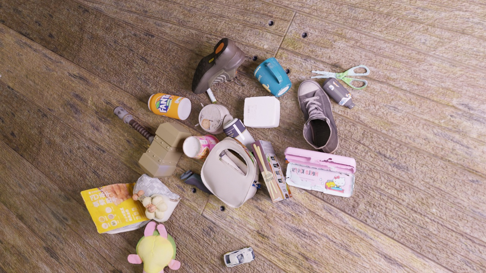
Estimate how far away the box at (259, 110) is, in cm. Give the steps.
Edge pixels: (243, 112), (280, 112)
True size across the view ≈ 11.8 cm
Size in the image = 280 − 243 = 37 px
Focal length ≈ 350 px
Depth = focal length × true size ÷ size in the image = 350 × 11.8 ÷ 37 = 111.6 cm
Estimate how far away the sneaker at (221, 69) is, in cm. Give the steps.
Edge pixels: (238, 47), (193, 93)
True size across the view ≈ 21.3 cm
Size in the image = √((238 − 193)² + (93 − 47)²) = 64 px
Depth = focal length × true size ÷ size in the image = 350 × 21.3 ÷ 64 = 116.5 cm
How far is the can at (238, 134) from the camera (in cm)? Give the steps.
Edge pixels: (228, 121), (251, 152)
True size across the view ≈ 12.1 cm
Size in the image = √((251 − 228)² + (152 − 121)²) = 39 px
Depth = focal length × true size ÷ size in the image = 350 × 12.1 ÷ 39 = 108.6 cm
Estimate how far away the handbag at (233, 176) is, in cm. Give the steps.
Edge pixels: (210, 151), (254, 195)
True size across the view ≈ 19.6 cm
Size in the image = √((254 − 210)² + (195 − 151)²) = 62 px
Depth = focal length × true size ÷ size in the image = 350 × 19.6 ÷ 62 = 110.6 cm
